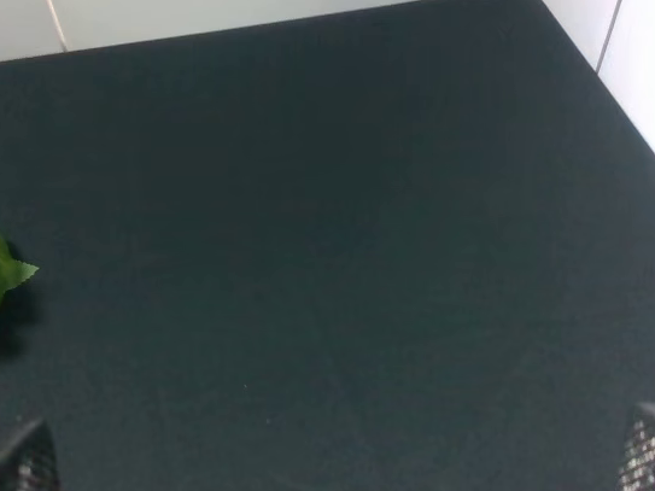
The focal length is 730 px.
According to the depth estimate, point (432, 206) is fifty centimetres from the camera.
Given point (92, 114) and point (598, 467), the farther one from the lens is point (92, 114).
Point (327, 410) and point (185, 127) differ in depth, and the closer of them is point (327, 410).
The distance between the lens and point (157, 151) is fifty-four centimetres.
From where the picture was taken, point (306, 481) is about thirty-seven centimetres away.
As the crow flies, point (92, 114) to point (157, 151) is seven centimetres.
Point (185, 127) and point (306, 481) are thirty centimetres apart.
